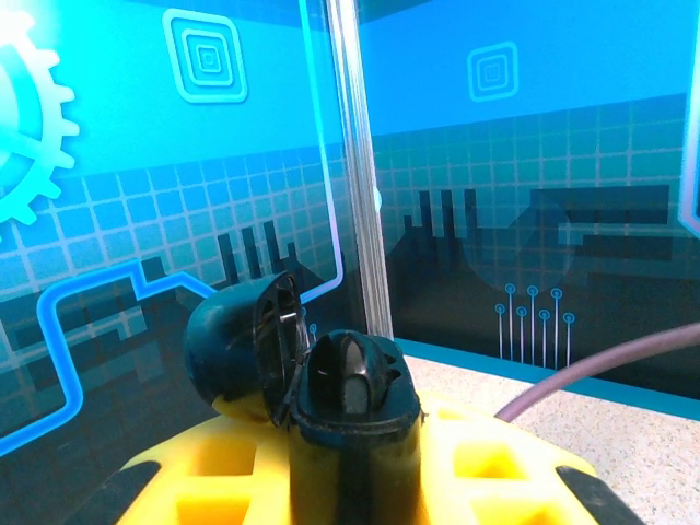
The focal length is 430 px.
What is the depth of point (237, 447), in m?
0.07
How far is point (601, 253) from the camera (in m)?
0.61
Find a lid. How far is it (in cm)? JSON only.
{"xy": [246, 338], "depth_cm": 6.3}
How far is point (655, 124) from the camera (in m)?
0.53
